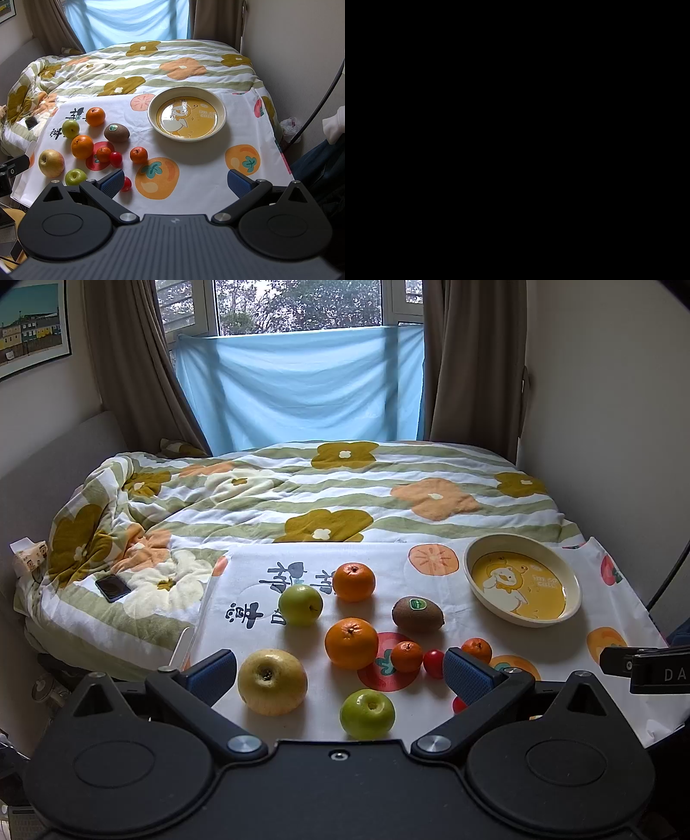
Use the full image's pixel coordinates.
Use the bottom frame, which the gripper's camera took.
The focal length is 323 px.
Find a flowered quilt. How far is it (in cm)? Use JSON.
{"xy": [302, 496], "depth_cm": 105.4}
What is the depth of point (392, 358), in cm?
133.7
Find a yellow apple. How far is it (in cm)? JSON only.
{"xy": [273, 682], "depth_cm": 29.2}
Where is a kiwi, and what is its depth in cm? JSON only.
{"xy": [417, 612], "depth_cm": 37.4}
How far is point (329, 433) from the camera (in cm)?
159.9
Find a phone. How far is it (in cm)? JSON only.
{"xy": [113, 587], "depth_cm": 75.3}
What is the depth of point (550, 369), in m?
0.941
